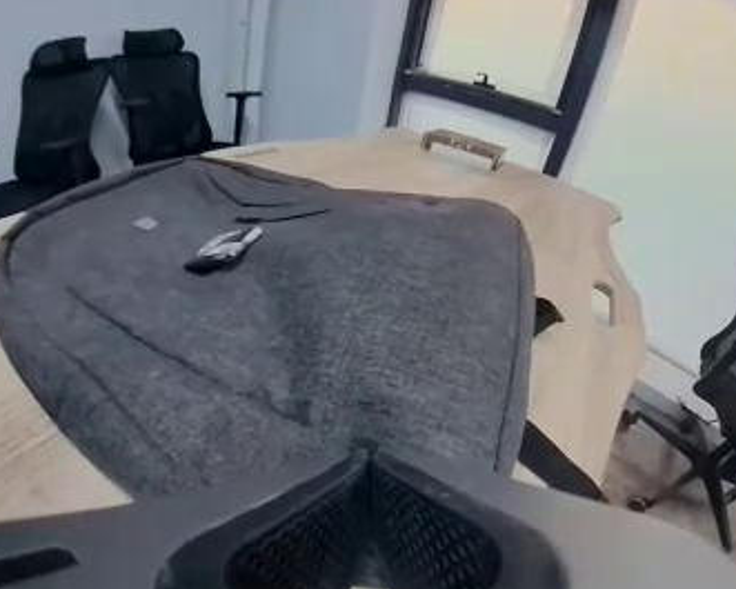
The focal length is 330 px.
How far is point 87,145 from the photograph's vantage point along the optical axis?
3.485ft

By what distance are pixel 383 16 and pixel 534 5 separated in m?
0.66

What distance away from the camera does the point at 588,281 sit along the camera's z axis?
1.353 feet

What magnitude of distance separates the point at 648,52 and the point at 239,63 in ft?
6.26

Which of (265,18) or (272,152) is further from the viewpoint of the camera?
(265,18)

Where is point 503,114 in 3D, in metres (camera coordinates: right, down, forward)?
(0.611, -0.816, 1.340)

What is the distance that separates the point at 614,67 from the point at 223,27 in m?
2.00

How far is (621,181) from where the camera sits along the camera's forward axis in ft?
3.79

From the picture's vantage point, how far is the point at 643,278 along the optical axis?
1240 millimetres

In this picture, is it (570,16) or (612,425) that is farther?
(570,16)

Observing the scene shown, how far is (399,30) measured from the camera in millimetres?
1354

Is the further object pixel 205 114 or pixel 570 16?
pixel 205 114

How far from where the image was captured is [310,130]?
169.9 centimetres

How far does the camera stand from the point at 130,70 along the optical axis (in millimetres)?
1246

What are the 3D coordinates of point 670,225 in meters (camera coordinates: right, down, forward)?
(1.257, -0.284, 1.089)

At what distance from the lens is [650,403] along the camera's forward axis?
3.708ft

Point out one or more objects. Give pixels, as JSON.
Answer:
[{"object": "grey fabric", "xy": [314, 334]}]

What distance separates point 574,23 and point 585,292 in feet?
4.55
